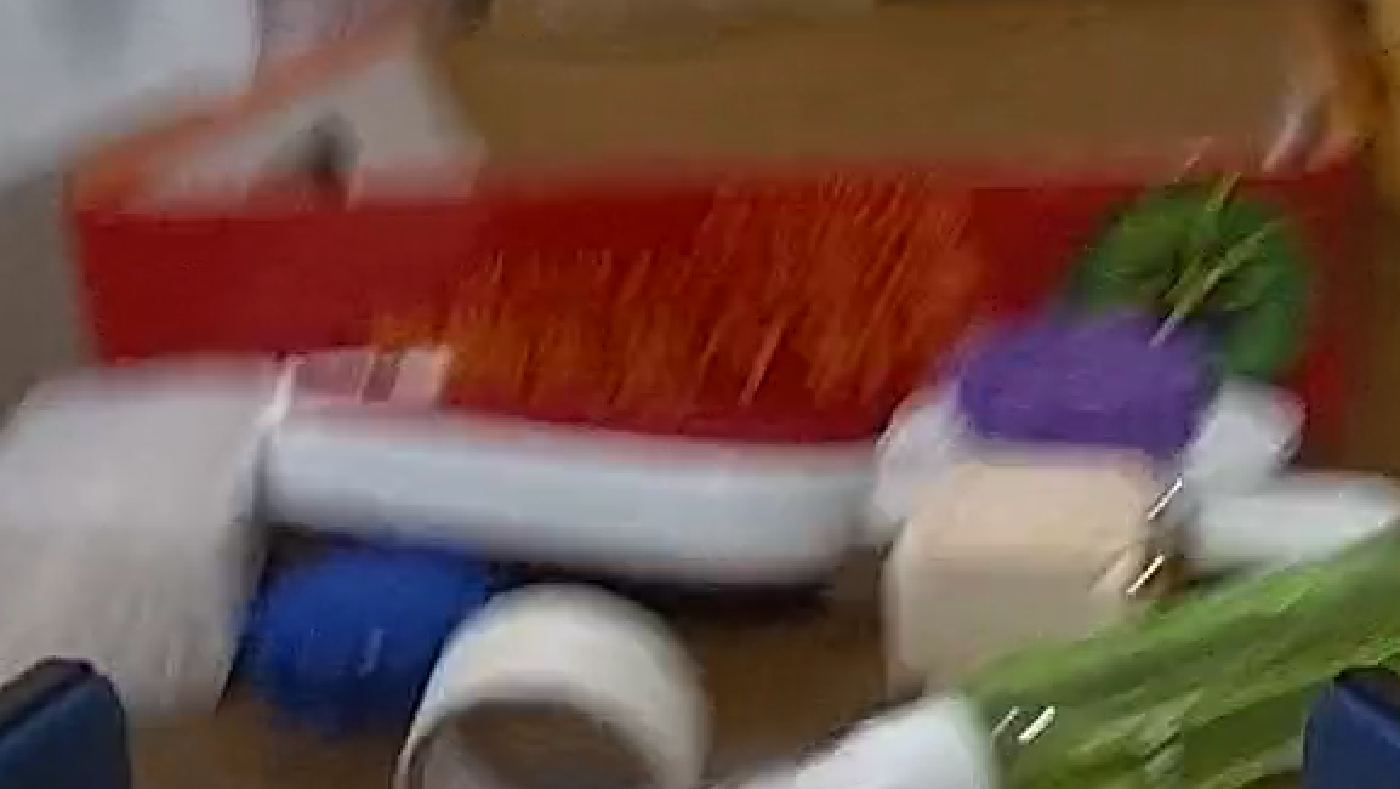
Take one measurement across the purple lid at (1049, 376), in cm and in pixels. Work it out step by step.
Actual span ≈ 5.2 cm
Endpoints: (958, 365), (1211, 397)
Span in the image = √((1211 − 958)² + (397 − 365)²) = 255 px
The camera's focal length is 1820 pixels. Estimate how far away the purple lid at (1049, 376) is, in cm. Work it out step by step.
Depth = focal length × actual span / span in the image = 1820 × 5.2 / 255 = 37.1 cm
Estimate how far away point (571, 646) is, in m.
0.270
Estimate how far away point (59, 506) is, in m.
0.343
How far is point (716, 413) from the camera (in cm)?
43.1
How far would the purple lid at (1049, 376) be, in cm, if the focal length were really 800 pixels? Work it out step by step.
Depth = focal length × actual span / span in the image = 800 × 5.2 / 255 = 16.3 cm
